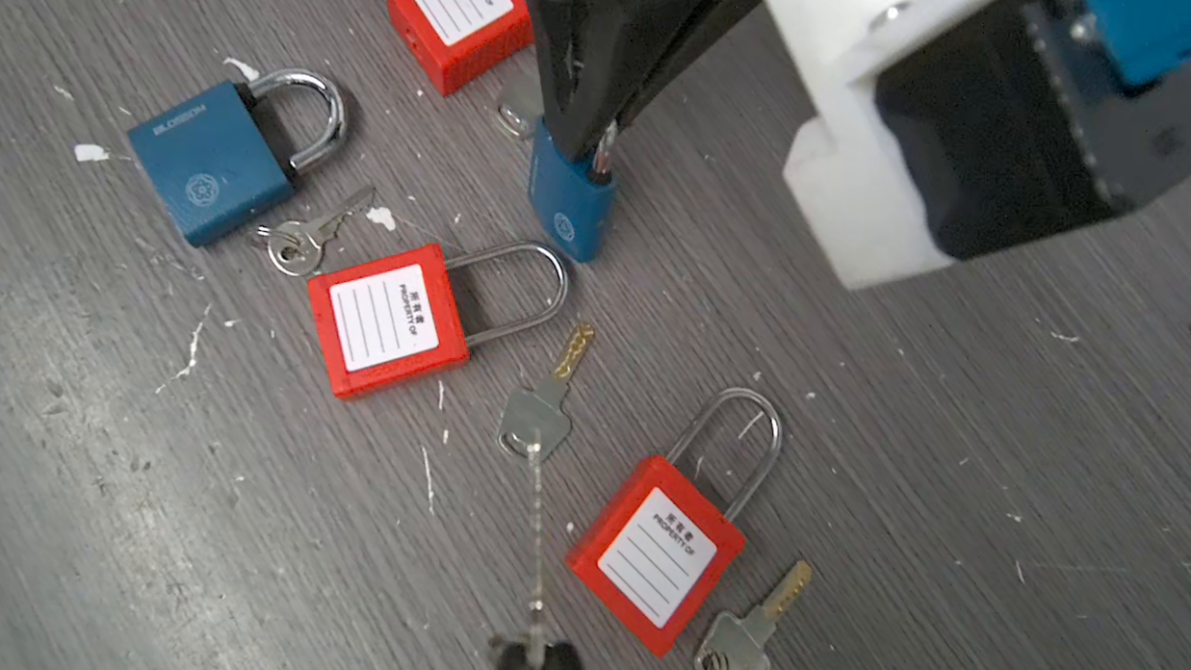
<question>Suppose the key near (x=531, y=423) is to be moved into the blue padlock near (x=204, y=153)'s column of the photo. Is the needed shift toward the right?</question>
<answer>no</answer>
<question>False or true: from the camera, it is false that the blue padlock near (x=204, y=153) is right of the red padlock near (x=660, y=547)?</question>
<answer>true</answer>
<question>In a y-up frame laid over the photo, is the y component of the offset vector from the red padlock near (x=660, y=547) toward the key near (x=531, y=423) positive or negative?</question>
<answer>positive</answer>
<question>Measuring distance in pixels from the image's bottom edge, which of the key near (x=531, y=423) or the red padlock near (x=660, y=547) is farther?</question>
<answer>the key</answer>
